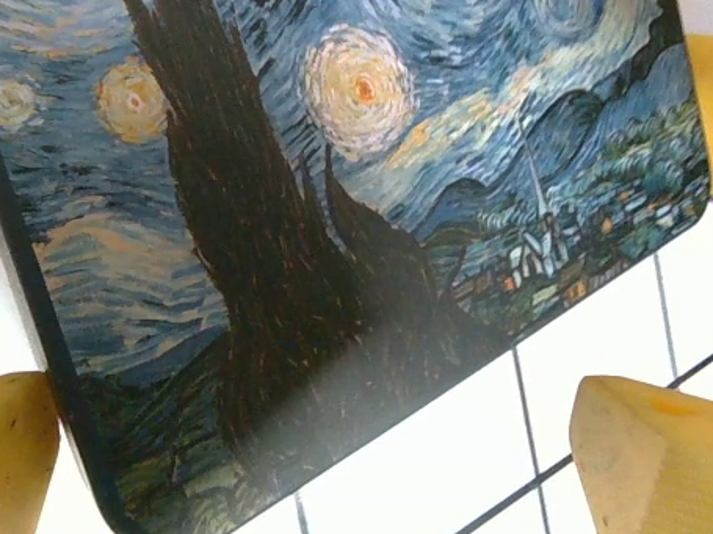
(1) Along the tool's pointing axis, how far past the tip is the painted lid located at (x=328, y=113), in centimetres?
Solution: 3.1
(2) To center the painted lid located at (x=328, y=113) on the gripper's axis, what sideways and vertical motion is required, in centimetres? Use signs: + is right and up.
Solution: (0.2, 3.5)
